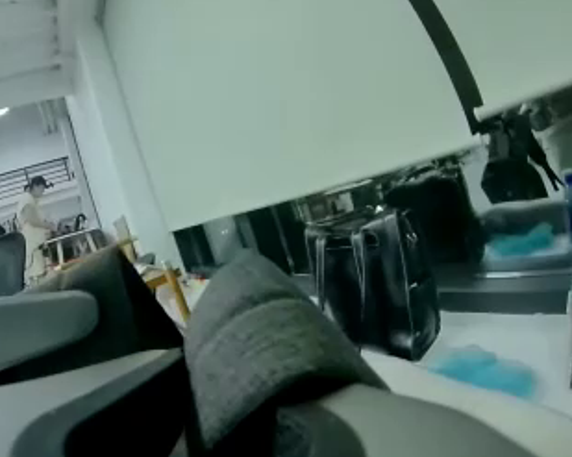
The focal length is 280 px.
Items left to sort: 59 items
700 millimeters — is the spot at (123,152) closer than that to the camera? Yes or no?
no
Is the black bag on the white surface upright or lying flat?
The black bag is standing upright.
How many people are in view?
There is one person in view.
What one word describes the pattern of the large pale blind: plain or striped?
Plain
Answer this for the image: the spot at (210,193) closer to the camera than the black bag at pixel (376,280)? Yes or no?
no
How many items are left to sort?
There are 59 items left to sort.
